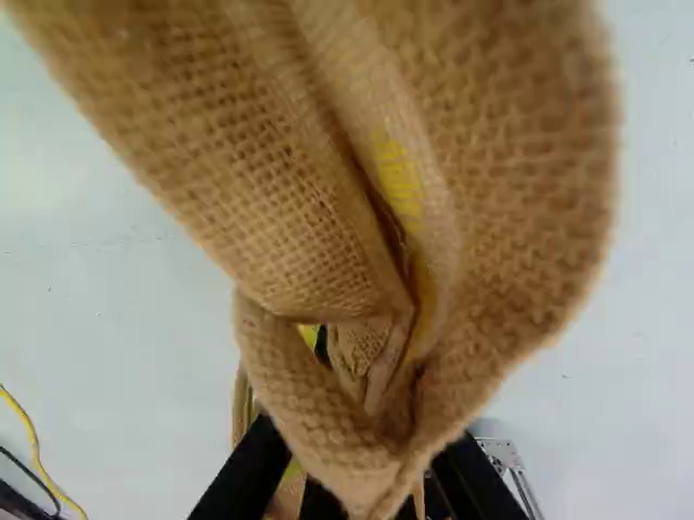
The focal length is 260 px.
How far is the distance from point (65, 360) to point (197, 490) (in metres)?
0.548

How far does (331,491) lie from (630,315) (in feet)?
2.055

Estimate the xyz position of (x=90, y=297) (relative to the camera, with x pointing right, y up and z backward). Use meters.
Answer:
(-0.486, -0.050, -0.465)

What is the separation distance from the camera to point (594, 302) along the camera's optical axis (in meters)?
0.447

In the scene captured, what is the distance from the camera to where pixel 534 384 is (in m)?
0.537

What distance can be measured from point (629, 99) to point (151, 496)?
1.460m

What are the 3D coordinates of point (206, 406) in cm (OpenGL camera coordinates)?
(-34.7, -31.6, -59.6)

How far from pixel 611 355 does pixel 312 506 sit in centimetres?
67.3

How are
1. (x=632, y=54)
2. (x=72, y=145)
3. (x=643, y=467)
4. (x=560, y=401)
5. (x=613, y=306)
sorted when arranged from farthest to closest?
1. (x=643, y=467)
2. (x=560, y=401)
3. (x=613, y=306)
4. (x=72, y=145)
5. (x=632, y=54)

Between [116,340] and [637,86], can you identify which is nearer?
[637,86]

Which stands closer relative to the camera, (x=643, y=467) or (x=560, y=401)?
(x=560, y=401)

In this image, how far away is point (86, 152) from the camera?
35.0 cm

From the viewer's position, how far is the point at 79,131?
13.29 inches

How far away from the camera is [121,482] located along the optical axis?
774mm

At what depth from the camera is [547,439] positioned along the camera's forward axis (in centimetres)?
62.5

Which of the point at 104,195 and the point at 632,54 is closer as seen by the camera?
the point at 632,54

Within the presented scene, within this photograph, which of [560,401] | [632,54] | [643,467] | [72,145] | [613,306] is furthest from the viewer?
[643,467]

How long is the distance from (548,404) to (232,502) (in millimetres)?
708

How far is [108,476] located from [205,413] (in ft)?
1.712

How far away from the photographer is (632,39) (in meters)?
0.280

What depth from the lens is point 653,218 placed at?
0.376 m

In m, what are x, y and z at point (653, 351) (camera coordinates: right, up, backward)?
(0.587, -0.162, -0.497)

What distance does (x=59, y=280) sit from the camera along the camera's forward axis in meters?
0.449
